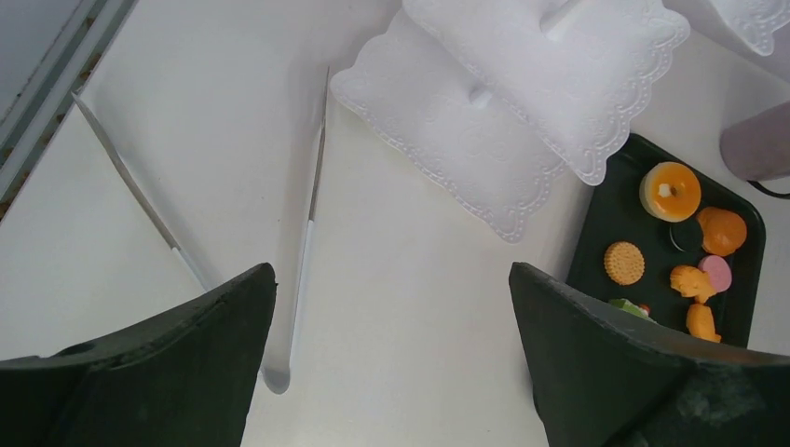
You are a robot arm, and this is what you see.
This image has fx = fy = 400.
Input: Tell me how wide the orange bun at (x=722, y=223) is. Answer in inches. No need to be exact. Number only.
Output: 2
